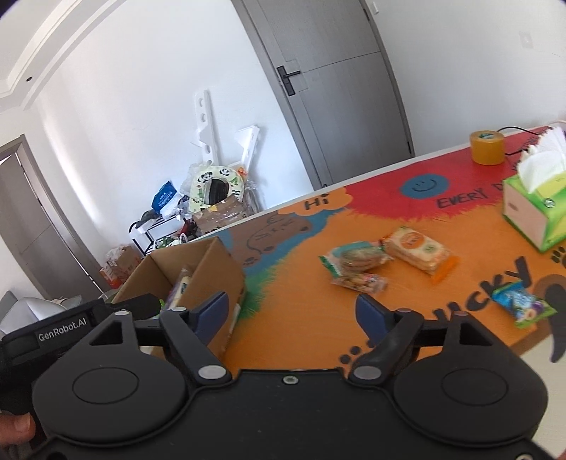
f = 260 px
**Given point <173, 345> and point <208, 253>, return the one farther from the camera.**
Point <208, 253>.

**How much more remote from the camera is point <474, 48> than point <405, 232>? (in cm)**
Approximately 29.5cm.

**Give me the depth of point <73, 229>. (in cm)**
Approximately 202.3cm.

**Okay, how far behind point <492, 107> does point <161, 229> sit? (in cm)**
Approximately 139.4cm.

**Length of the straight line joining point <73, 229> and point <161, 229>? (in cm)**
Approximately 110.5cm.

